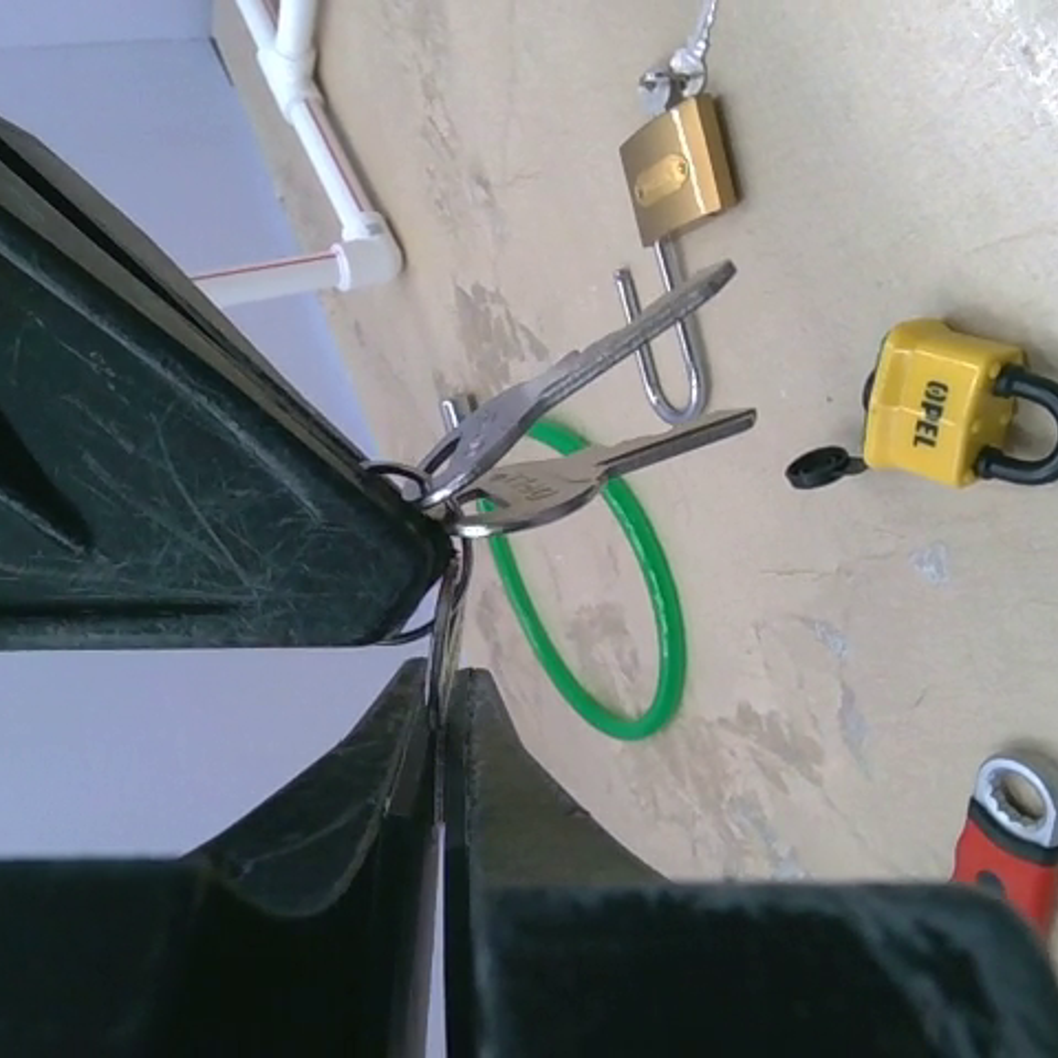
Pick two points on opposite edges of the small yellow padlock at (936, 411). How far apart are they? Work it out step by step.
Actual size ≈ 5.0 cm
Edges: (935, 320), (938, 481)
Size in pixels = √((938 - 935)² + (481 - 320)²) = 161 px
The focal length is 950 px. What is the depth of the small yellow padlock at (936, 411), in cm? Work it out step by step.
Depth = focal length × actual size / size in pixels = 950 × 5.0 / 161 = 29.5 cm
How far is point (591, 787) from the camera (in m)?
0.66
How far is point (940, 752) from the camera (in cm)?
36.4
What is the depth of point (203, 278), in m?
0.62
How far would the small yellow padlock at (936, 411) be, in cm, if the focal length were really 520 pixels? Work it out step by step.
Depth = focal length × actual size / size in pixels = 520 × 5.0 / 161 = 16.1 cm
